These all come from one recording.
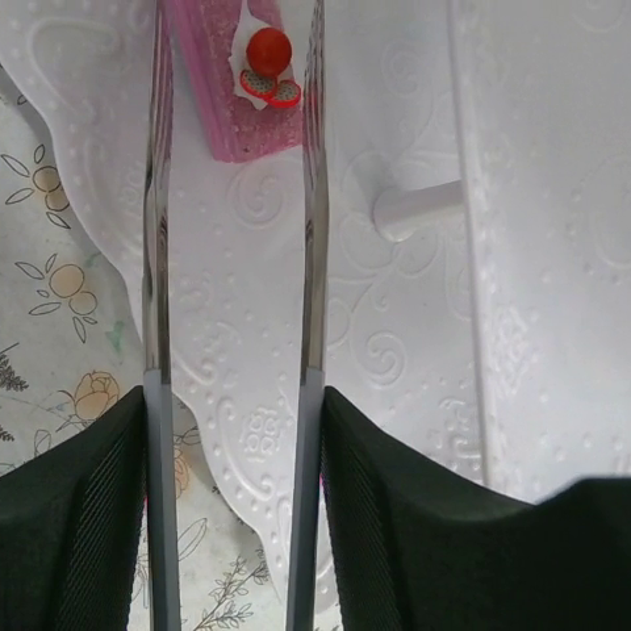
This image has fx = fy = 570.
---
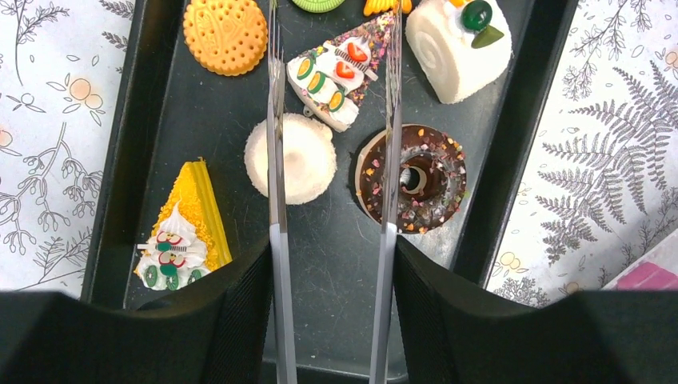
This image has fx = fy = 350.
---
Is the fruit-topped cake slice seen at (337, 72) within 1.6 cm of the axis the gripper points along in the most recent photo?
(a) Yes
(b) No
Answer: b
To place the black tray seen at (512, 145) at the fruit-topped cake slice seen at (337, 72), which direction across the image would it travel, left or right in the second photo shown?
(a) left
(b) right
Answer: a
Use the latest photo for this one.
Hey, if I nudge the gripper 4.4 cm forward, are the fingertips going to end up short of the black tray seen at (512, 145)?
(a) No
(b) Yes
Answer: b
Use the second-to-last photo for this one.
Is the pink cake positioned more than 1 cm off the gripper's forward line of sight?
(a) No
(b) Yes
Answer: b
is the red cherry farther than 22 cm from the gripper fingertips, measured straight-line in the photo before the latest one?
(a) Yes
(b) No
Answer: b
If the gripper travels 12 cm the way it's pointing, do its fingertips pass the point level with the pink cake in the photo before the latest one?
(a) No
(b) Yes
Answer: b
